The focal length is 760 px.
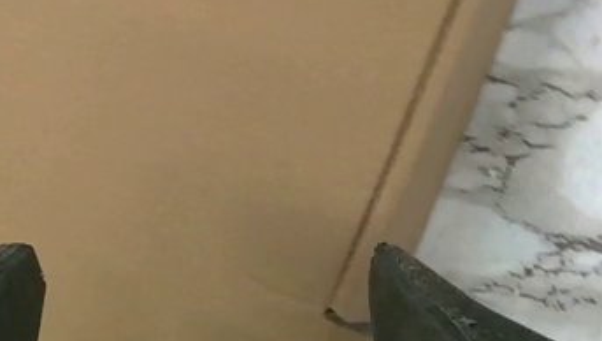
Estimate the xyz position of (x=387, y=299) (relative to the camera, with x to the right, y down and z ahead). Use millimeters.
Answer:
(14, 22, 131)

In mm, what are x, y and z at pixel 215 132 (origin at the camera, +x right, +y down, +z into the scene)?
(-24, -10, 209)

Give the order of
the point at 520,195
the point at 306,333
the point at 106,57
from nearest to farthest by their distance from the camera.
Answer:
the point at 306,333 → the point at 106,57 → the point at 520,195

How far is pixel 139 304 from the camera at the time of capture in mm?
207

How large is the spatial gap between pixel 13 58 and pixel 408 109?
4.94 inches

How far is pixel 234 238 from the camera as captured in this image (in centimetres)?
20.3

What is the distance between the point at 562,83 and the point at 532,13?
0.084 ft

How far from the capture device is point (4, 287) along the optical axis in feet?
0.39

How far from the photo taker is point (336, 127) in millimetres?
200

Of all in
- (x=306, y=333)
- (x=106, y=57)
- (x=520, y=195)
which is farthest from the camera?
(x=520, y=195)

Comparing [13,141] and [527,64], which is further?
[527,64]

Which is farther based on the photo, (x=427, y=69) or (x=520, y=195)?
(x=520, y=195)

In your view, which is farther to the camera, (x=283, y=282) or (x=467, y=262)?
(x=467, y=262)

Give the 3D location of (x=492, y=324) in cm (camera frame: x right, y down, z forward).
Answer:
(2.5, 2.0, 10.2)

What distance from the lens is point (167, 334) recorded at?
0.667ft

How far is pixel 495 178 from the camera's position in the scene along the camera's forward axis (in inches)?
9.77

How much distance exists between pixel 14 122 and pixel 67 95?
0.02 m

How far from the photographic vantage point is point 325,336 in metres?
0.19

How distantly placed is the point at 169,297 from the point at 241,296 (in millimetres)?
21

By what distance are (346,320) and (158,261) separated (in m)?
0.05

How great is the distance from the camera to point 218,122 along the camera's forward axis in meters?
0.21

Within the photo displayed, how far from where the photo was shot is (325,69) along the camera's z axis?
0.20 m

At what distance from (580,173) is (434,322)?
0.509 feet
